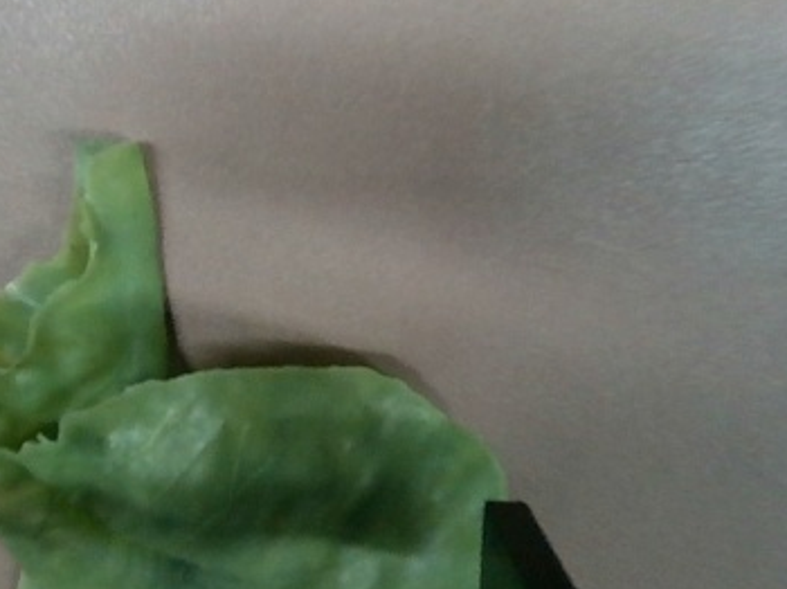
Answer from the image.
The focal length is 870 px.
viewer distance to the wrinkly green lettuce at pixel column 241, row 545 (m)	0.160
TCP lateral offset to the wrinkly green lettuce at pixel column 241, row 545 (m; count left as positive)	-0.003
